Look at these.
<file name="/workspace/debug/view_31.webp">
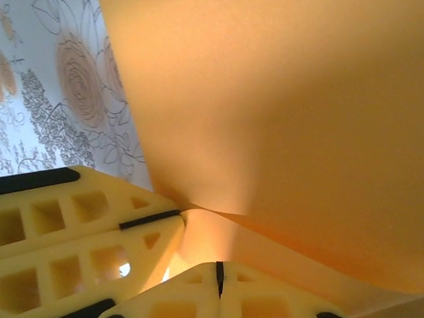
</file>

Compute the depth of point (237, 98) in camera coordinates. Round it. 3 in
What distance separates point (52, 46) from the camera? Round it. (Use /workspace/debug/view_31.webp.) 6 in
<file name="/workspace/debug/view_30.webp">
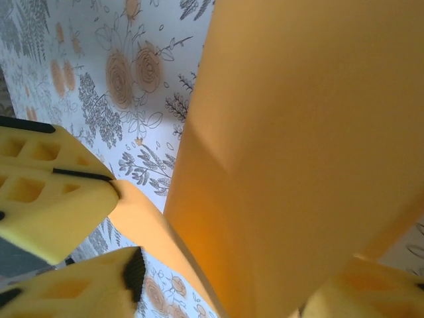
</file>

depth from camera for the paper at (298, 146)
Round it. 4 in
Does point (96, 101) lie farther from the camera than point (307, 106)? yes
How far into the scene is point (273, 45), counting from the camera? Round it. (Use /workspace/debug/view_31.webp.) 3 in
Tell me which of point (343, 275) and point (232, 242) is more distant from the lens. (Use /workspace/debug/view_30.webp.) point (232, 242)
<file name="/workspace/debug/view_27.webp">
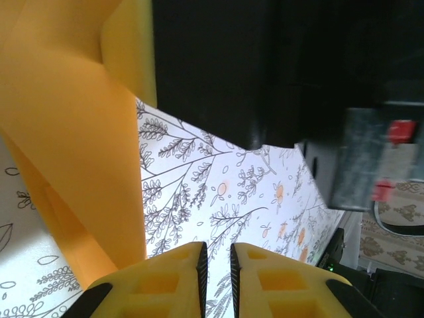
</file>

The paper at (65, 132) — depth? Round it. 4 in
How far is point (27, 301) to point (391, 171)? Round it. 5 in
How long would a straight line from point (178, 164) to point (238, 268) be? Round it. 3 in
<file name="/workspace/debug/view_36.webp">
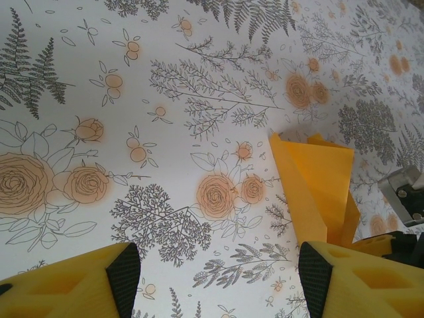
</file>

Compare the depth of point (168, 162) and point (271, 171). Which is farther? point (271, 171)
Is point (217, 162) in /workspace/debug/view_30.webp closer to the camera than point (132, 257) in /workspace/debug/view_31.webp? no
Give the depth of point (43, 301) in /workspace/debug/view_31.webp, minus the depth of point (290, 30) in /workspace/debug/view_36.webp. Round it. -10 in
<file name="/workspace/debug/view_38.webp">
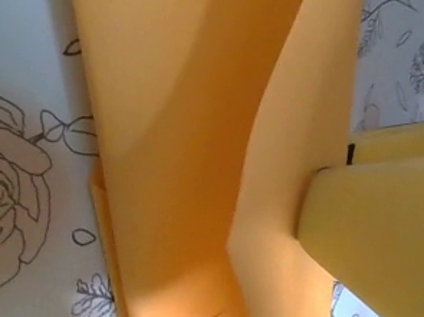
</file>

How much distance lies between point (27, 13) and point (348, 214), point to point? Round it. 2 in
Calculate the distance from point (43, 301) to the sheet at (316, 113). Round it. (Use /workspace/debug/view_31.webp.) 3 in
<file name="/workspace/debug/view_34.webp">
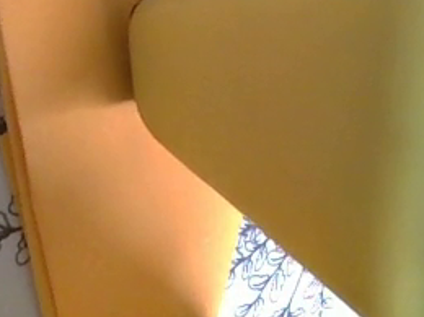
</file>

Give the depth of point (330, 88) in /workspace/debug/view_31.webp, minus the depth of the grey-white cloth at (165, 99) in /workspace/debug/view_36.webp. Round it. -6 in
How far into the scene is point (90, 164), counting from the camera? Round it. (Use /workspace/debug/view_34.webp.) 3 in
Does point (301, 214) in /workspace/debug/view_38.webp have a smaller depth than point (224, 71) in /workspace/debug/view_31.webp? no
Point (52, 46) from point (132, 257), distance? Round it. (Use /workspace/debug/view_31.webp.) 4 in
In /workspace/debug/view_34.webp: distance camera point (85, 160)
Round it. 3 in
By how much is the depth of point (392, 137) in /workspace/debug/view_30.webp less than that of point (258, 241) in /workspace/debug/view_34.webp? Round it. 1 in
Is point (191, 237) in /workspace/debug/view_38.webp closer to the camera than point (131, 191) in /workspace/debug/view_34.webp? no
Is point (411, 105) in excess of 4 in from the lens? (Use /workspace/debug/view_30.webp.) no
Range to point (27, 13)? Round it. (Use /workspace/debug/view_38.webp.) 3 in
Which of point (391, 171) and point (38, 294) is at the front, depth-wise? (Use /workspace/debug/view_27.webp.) point (391, 171)
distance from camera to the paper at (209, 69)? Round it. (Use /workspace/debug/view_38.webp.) 4 in
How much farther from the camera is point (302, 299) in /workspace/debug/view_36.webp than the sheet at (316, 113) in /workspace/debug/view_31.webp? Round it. 8 in
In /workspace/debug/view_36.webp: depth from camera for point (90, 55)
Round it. 8 in
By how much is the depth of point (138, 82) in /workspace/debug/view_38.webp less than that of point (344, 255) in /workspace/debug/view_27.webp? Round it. 18 in
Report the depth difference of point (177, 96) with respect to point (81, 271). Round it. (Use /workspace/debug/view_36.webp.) 6 in
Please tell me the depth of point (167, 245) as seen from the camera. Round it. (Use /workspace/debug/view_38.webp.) 4 in
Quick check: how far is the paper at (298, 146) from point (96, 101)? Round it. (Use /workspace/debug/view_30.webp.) 8 in
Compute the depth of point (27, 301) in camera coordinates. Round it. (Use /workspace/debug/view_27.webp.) 4 in
